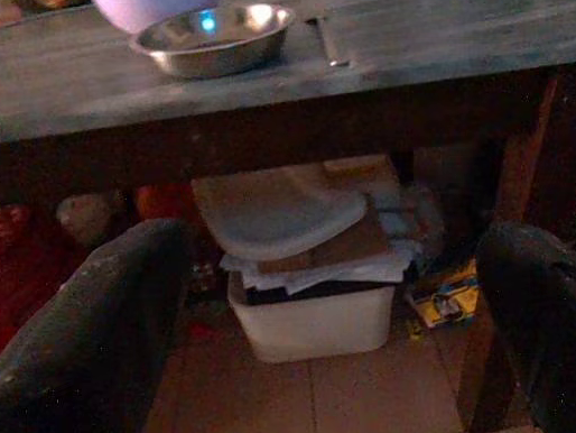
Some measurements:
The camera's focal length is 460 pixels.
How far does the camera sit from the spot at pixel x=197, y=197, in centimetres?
Depth: 86.1 cm.
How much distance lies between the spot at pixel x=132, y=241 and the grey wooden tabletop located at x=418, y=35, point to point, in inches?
About 16.7 in apart.
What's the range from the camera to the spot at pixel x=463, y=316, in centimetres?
Looks like 92.0 cm.
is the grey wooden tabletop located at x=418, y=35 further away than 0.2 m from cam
yes
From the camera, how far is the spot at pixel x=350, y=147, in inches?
I'd say 16.1 in.
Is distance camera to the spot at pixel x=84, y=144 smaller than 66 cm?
yes
